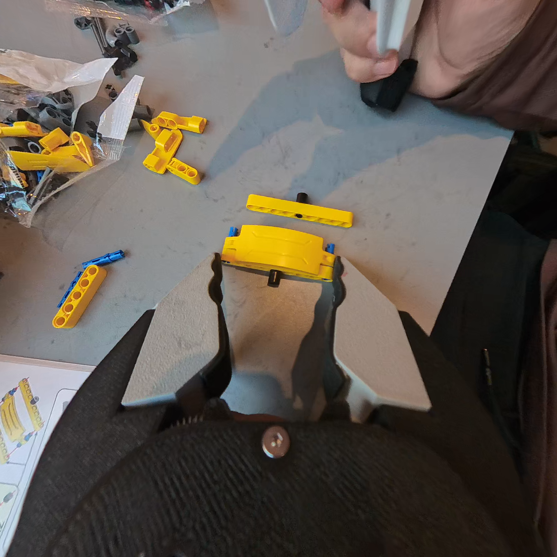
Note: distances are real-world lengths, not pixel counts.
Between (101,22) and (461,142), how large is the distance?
1.014 ft

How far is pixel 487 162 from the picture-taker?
17.5 cm

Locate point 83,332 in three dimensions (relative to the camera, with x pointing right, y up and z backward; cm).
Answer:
(-11.6, -3.2, -13.9)

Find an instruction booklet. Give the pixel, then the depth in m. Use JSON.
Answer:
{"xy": [27, 422], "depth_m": 0.126}

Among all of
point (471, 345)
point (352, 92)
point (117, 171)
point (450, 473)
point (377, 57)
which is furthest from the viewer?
point (471, 345)

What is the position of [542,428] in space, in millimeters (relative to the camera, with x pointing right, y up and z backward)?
(208, -118, -184)

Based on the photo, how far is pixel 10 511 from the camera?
0.376ft

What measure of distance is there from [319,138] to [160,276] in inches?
5.97

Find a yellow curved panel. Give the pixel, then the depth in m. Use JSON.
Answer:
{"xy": [277, 248], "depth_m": 0.138}

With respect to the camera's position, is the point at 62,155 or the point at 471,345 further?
the point at 471,345

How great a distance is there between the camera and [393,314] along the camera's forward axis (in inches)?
3.48

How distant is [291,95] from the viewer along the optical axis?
18.5cm

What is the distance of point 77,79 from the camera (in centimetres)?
15.0

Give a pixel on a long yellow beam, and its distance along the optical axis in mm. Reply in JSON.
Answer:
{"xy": [298, 211], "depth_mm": 153}

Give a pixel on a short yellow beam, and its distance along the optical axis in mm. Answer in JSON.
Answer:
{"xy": [79, 296], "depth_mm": 141}

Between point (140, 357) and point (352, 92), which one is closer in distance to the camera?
point (140, 357)

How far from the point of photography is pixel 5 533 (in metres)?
0.112

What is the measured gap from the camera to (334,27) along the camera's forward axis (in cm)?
14.4

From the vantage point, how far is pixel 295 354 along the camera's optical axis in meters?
0.140

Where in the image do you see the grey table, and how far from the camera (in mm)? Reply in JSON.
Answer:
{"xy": [376, 186], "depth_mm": 168}

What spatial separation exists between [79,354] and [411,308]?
20.2cm

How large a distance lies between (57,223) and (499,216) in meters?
0.427
